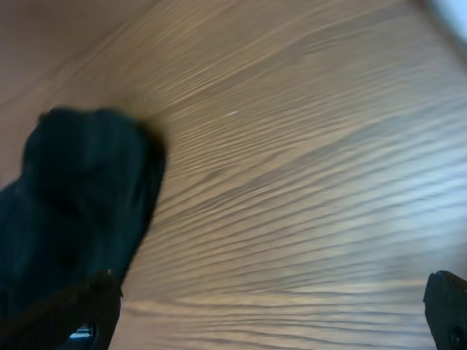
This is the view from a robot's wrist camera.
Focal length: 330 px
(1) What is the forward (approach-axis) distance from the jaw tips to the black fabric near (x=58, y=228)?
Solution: 26.5 cm
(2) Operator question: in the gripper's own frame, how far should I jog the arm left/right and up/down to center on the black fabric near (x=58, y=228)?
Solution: 27.0 cm left; 16.8 cm down
